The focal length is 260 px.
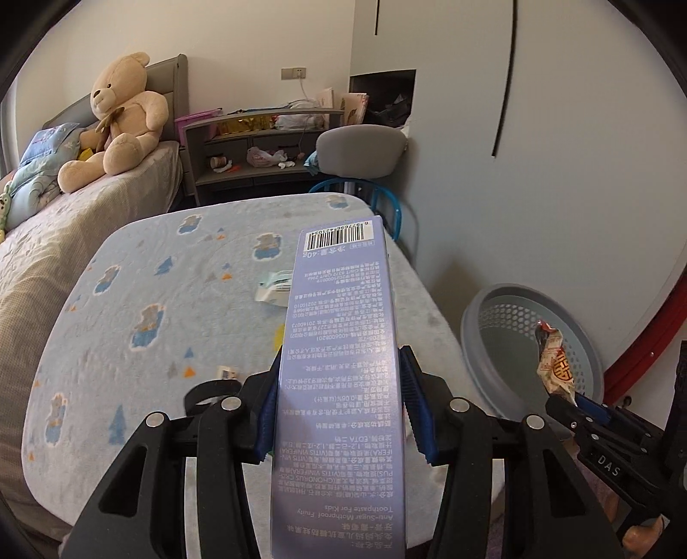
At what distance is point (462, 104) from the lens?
0.574 meters

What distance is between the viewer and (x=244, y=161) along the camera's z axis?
132.5 centimetres

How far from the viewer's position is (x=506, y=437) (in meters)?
0.061

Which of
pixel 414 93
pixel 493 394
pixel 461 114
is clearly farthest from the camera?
pixel 414 93

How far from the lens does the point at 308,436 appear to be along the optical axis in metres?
0.075

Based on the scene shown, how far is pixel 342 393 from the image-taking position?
80 millimetres

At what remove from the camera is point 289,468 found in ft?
0.227

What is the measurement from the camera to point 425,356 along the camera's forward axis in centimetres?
30.3

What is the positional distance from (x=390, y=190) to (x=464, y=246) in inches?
22.46

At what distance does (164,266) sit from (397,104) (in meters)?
1.526

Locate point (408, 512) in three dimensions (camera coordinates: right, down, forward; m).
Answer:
(0.057, 0.196, 0.171)

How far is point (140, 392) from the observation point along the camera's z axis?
22.9 centimetres

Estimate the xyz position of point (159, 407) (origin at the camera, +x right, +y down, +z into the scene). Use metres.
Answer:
(-0.208, 0.127, 0.222)

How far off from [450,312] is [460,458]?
0.874m

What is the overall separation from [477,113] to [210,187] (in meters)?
1.291

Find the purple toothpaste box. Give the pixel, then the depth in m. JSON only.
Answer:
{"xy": [339, 387], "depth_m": 0.082}

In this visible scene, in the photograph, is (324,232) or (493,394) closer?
(324,232)

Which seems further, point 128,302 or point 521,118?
point 521,118
